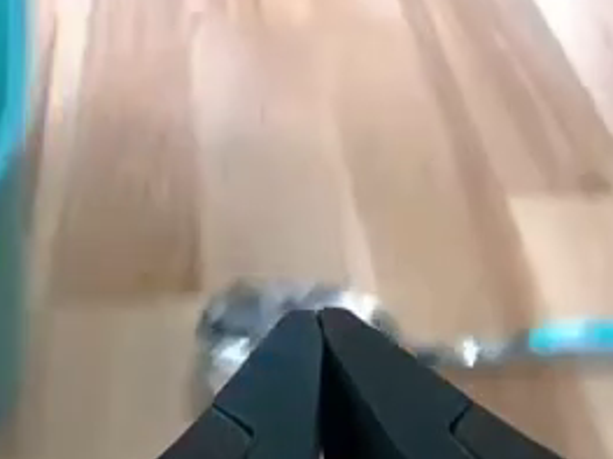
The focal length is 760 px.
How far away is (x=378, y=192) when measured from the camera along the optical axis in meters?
0.217

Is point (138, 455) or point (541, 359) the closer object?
point (138, 455)

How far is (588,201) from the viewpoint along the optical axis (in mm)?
225

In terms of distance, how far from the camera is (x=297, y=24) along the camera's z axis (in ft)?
0.868

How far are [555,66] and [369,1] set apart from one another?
70mm

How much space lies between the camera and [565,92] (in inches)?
10.11

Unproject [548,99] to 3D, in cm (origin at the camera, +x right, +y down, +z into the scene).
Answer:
(7.9, -4.3, 25.4)

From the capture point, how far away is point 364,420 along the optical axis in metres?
0.079

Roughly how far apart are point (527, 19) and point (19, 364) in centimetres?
21.5

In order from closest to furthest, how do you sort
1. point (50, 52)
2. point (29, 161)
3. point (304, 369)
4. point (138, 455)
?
point (304, 369) → point (138, 455) → point (29, 161) → point (50, 52)

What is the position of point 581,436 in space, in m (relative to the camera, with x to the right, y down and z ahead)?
(0.062, 0.047, 0.176)

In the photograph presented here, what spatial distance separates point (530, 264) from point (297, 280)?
64 millimetres

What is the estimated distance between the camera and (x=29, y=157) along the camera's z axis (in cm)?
20.9

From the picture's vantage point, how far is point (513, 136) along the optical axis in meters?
0.240

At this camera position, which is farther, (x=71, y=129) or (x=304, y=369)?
(x=71, y=129)

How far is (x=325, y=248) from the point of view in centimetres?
20.2

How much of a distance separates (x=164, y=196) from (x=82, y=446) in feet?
0.240
